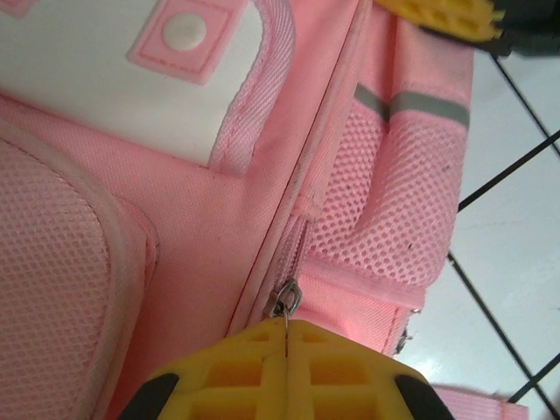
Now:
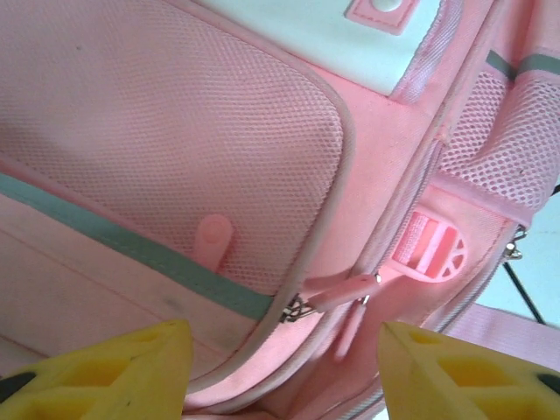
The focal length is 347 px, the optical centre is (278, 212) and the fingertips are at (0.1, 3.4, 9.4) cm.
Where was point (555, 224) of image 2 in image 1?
[501, 211]
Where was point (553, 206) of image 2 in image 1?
[485, 201]
